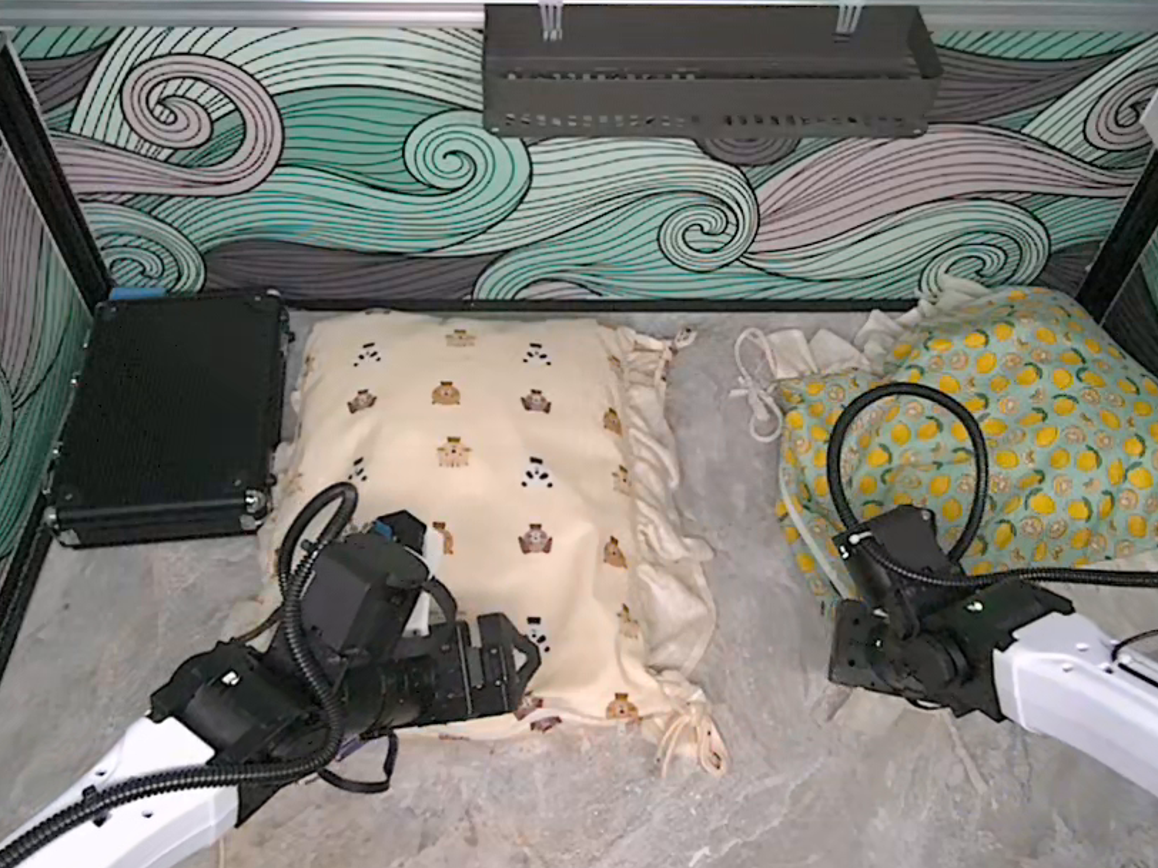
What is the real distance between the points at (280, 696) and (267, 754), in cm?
3.4
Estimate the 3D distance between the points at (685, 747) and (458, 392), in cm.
37.8
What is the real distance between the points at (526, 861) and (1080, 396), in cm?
67.3
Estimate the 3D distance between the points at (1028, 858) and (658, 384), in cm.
55.9
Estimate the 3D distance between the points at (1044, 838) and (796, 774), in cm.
20.0
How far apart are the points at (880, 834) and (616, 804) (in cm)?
21.6
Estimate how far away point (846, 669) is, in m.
0.800
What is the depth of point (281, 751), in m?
0.547
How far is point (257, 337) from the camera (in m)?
1.145
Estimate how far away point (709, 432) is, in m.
1.127
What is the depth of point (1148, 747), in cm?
52.2
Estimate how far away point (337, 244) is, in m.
1.233
